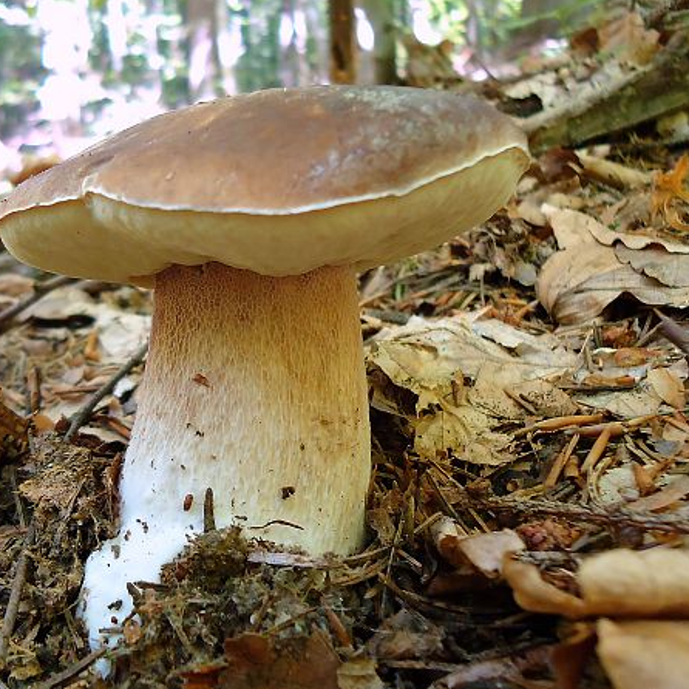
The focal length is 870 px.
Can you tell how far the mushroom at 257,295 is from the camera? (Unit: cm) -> It's roughly 20.8 cm from the lens.
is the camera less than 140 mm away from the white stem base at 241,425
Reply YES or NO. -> NO.
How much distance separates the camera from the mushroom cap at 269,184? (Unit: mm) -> Its depth is about 163 mm.
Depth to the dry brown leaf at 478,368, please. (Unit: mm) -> Depth: 258 mm.
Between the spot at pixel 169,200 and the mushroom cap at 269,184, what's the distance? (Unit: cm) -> It's about 1.9 cm.
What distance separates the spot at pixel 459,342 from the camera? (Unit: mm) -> 270 mm, roughly.
